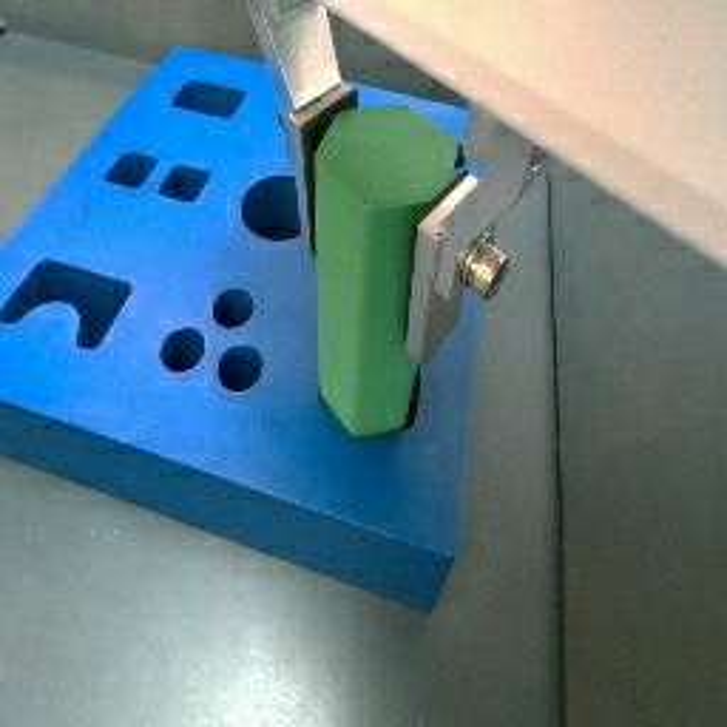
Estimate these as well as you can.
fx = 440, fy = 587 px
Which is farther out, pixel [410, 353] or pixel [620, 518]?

It's pixel [620, 518].

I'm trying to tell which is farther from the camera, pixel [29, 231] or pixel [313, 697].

That would be pixel [29, 231].

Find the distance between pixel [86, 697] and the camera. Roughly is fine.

I'd estimate 17 cm.

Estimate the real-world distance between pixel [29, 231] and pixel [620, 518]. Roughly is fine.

About 30 cm apart.

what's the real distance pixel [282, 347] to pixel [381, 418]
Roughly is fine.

Around 5 cm, point to point.

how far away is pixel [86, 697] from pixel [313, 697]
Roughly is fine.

The distance is about 9 cm.

